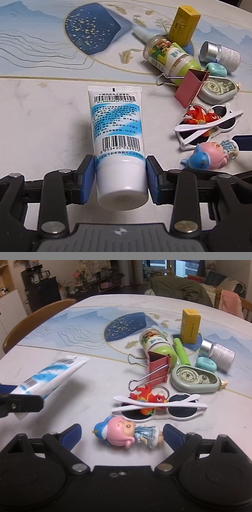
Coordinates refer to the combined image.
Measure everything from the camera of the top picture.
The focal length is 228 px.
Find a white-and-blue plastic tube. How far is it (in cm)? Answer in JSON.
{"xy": [116, 128], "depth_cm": 15.8}
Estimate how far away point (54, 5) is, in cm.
42.5
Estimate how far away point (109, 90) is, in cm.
18.5
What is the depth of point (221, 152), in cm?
22.0
